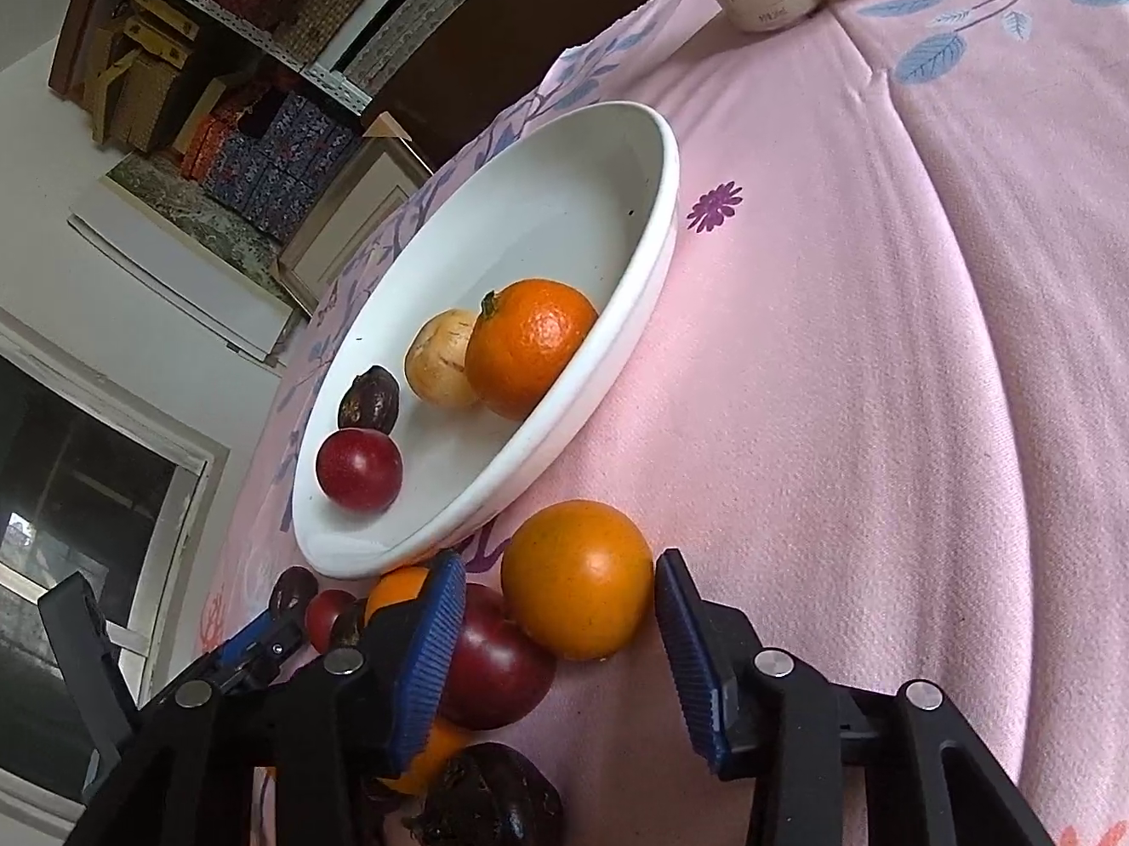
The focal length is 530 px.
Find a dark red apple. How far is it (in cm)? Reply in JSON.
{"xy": [356, 462], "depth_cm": 20.5}
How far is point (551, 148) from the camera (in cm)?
26.0
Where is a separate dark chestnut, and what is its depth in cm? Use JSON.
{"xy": [489, 820], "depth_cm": 9.9}
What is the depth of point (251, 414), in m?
1.30
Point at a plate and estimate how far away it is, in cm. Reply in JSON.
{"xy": [574, 202], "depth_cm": 24.6}
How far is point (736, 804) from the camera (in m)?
0.08
